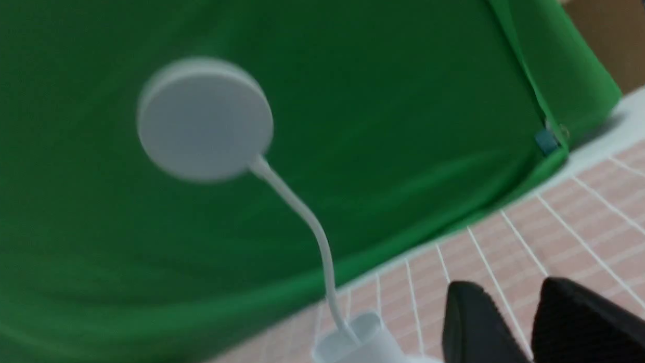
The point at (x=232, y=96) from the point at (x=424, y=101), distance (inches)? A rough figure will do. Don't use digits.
fifteen inches

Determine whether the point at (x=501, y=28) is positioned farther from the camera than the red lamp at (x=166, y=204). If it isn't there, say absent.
absent

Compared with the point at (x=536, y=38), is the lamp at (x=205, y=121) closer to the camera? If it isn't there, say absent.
yep

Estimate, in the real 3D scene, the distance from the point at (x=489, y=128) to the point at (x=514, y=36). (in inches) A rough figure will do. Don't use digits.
five inches

